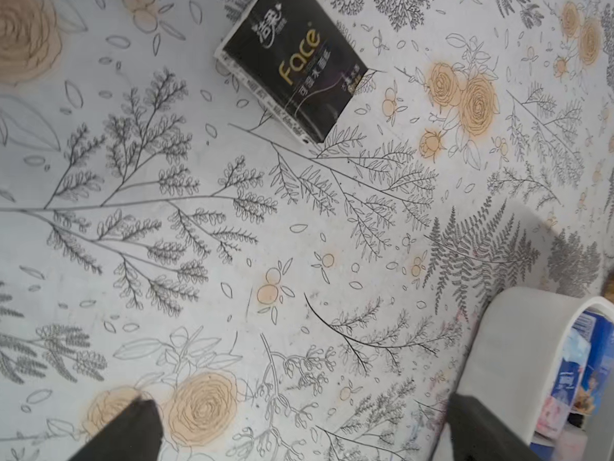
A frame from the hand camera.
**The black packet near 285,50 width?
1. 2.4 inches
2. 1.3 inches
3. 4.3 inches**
1

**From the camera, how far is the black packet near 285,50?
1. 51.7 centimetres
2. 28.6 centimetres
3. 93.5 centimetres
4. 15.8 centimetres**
4

